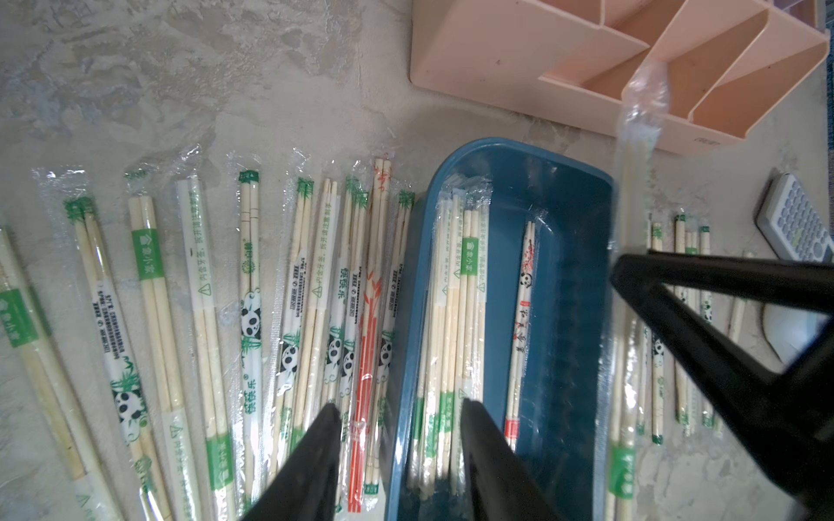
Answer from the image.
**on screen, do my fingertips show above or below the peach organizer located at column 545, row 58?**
In the 2D image, the fingertips are below the peach organizer located at column 545, row 58.

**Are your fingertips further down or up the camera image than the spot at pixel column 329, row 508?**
The fingertips are further up in the camera image.

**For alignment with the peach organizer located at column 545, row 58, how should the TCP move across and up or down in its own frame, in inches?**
Go 3.5 in to the right and 4.2 in up.

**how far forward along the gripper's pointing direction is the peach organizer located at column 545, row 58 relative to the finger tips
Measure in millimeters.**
That'd be 151 mm.

